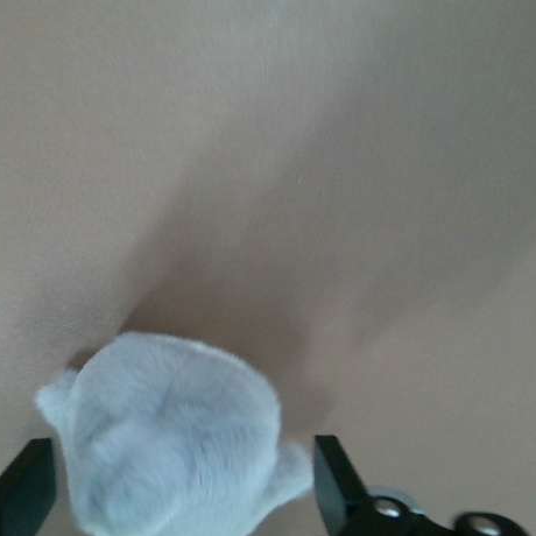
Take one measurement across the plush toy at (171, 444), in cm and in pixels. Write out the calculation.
Actual span ≈ 8.0 cm
Endpoints: (72, 509), (268, 383)
Apparent span = sqrt((268 - 72)^2 + (509 - 383)^2) = 233 px
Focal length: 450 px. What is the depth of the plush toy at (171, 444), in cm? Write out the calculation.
Depth = focal length * actual span / apparent span = 450 * 8.0 / 233 = 15.5 cm
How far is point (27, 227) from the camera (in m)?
0.189
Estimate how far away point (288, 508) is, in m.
0.211
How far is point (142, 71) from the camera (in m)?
0.175
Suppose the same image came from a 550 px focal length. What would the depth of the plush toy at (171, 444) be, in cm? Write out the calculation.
Depth = focal length * actual span / apparent span = 550 * 8.0 / 233 = 18.9 cm
